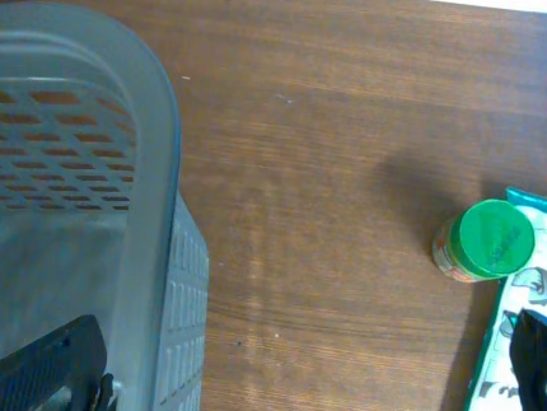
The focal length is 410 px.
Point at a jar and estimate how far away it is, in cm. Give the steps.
Location: (485, 238)
Endpoints: (466, 213), (503, 276)
Size in the image = sqrt((503 - 466)**2 + (276 - 213)**2) = 73 px
Physical size ~ 6.2 cm
Distance = focal length * physical size / size in the image = 410 * 6.2 / 73 = 34.8 cm
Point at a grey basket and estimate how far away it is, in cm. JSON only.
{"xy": [50, 232], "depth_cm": 41.3}
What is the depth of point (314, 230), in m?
0.439
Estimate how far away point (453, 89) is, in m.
0.491
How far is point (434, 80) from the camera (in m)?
0.494
